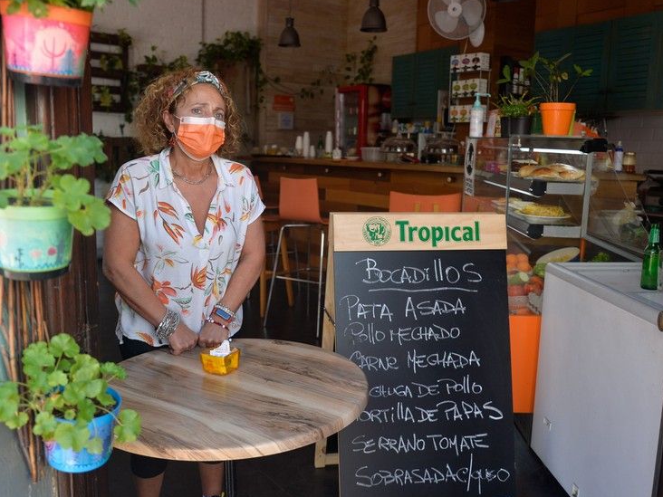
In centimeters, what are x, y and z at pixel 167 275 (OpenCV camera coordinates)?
(-50, 8, 195)

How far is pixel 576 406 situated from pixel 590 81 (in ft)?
16.6

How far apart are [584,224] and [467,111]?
14.8ft

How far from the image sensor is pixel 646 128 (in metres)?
6.56

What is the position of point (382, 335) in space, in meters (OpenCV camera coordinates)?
(0.18, 0.30, 2.26)

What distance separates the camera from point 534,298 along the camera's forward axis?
2.89 m

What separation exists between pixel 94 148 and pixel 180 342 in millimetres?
917

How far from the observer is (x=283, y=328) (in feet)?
15.3

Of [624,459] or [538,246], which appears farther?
[538,246]

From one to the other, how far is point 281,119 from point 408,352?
697 cm

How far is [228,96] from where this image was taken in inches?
80.4

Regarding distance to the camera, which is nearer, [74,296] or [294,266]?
[74,296]

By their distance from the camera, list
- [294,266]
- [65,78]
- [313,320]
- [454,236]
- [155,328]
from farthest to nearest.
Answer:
1. [294,266]
2. [313,320]
3. [454,236]
4. [155,328]
5. [65,78]

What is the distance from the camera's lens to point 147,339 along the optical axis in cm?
197

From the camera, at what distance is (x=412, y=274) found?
7.51 ft

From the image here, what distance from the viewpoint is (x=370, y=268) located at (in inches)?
89.2

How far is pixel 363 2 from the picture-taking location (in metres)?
9.08

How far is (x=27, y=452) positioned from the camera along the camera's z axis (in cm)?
117

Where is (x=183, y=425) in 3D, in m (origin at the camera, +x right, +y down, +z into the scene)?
(-0.30, 0.36, 1.32)

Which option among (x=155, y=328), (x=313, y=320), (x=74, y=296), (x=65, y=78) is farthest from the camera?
(x=313, y=320)

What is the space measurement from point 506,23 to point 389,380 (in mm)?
5911

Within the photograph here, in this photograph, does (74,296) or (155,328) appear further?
(155,328)

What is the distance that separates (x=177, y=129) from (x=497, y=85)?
5.79 meters
